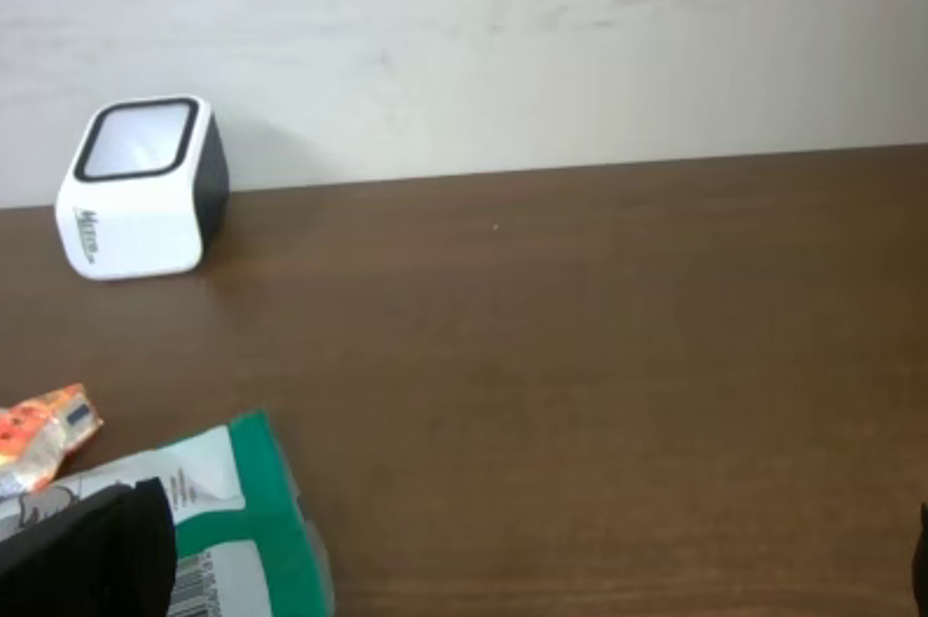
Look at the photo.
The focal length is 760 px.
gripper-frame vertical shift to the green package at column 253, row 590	15 cm down
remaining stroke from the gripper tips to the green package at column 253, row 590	13 cm
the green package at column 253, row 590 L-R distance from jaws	10 cm left
